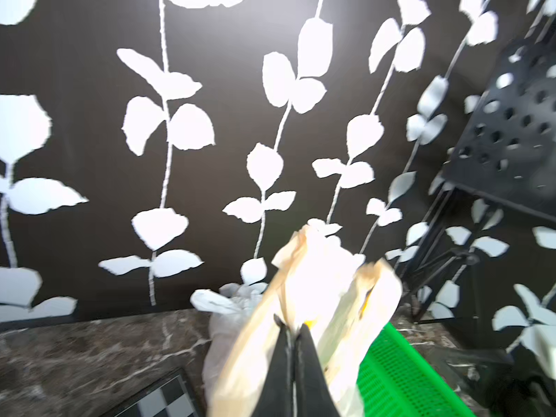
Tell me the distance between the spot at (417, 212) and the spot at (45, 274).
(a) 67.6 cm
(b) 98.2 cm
b
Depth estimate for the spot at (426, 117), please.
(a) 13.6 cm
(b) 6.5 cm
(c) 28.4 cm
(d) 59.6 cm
d
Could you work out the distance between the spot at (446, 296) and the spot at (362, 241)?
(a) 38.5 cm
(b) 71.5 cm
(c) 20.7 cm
a
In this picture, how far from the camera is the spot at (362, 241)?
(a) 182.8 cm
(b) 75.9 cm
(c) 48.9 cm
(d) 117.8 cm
b
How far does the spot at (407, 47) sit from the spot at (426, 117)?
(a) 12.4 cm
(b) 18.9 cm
b
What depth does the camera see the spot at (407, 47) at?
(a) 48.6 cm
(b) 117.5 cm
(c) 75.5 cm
a
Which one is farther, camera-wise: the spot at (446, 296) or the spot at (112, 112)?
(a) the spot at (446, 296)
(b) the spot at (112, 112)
a
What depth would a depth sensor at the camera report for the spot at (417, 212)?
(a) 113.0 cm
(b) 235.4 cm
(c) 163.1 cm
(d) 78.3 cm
d
